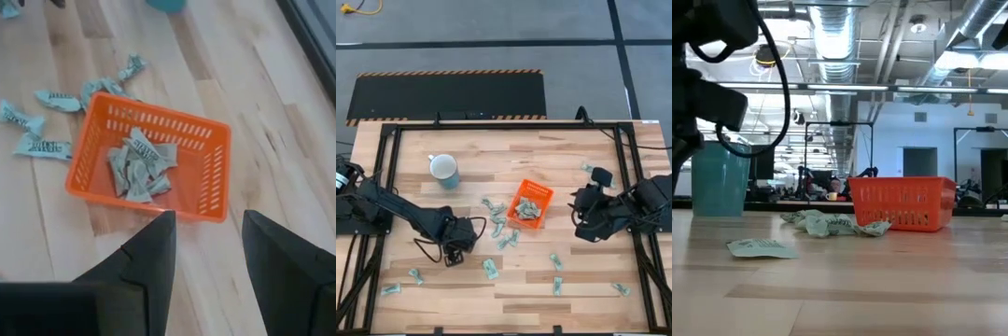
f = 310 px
**Question:** The bin @ 152,112: how far in front of the fingers, along the direction the hand points? A rough figure will do. Tell me briefly.
**Answer:** 9 in more.

**Question:** Is the bin @ 152,112 located at the right of the gripper, in this picture?
**Answer:** No.

